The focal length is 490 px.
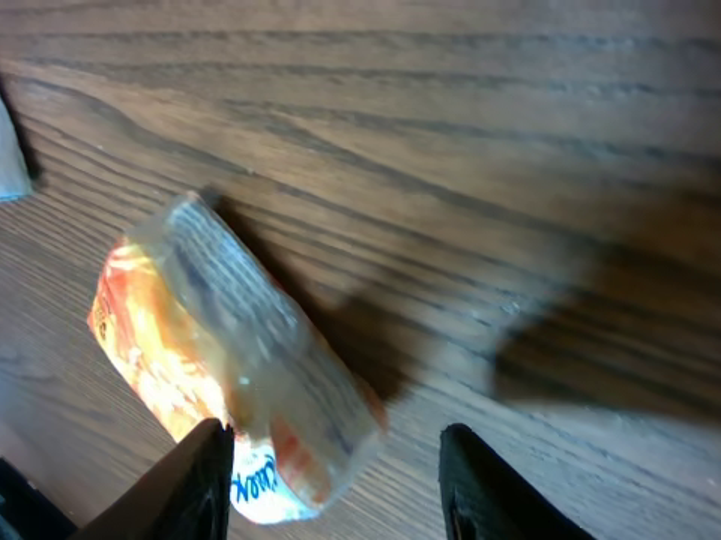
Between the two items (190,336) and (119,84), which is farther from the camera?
(119,84)

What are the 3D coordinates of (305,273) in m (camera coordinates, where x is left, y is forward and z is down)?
(0.013, 0.114, 0.001)

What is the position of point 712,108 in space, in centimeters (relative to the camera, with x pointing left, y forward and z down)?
(-4.4, 6.2, -2.0)

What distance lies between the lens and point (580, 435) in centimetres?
9.4

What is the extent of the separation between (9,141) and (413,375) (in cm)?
14.6

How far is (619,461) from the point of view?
0.092 m

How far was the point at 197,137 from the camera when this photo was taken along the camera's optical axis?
0.113 meters

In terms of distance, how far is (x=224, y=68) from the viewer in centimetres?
10.0

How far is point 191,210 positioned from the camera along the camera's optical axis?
11.1 centimetres

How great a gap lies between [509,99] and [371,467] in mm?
101

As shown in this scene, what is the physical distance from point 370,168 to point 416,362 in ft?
0.144

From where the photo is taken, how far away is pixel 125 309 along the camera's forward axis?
0.105 metres

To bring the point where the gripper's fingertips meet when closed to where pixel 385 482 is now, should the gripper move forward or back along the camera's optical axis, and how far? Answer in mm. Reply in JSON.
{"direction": "forward", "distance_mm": 38}

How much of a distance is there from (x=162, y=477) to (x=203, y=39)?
0.083 m

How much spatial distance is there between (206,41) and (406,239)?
5.8 centimetres

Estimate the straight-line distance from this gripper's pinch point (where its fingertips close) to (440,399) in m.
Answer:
0.026

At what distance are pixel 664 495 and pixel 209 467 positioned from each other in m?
0.082

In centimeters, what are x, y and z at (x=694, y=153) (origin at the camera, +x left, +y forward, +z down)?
(-4.4, 6.5, -1.5)

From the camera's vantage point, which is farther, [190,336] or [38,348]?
[38,348]

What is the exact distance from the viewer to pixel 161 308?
0.330 feet

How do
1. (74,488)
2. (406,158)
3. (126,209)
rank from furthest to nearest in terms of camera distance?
(74,488) → (126,209) → (406,158)

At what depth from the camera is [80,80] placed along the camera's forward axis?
0.417ft

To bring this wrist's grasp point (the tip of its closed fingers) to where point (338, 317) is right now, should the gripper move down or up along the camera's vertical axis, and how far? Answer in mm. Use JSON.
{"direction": "up", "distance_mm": 23}

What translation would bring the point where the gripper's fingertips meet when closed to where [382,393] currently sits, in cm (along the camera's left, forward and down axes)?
(-0.8, 2.3, -0.4)

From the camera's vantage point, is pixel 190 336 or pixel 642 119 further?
pixel 190 336

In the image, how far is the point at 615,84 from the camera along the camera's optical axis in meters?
0.066

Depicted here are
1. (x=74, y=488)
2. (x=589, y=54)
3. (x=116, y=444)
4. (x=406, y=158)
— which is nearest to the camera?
(x=589, y=54)
